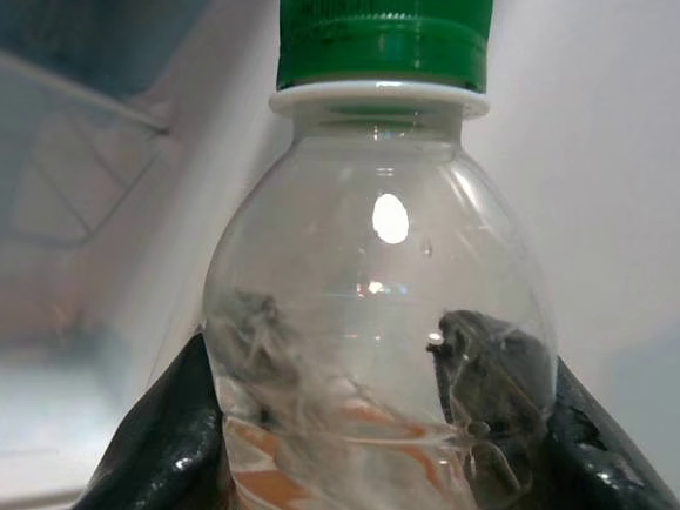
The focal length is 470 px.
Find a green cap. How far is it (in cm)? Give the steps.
Position in the image: (334, 40)
Opposite edges: (280, 42), (485, 46)
Span in the image = √((485 - 280)² + (46 - 42)²) = 205 px
Physical span ≈ 2.7 cm
Depth = focal length · physical span / span in the image = 470 · 2.7 / 205 = 6.2 cm
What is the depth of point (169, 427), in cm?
6.2
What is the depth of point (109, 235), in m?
0.351
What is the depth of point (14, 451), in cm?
24.9
